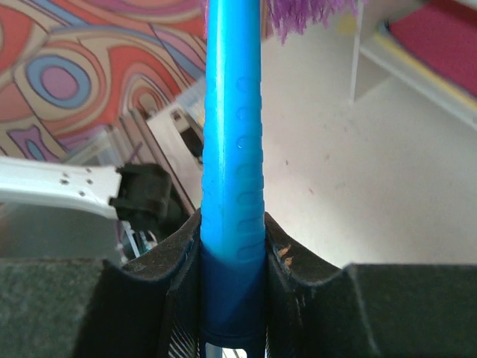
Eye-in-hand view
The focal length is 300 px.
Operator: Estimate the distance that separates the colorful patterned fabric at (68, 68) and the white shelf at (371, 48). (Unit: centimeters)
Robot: 53.2
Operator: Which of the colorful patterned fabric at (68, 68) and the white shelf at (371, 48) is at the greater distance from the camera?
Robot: colorful patterned fabric
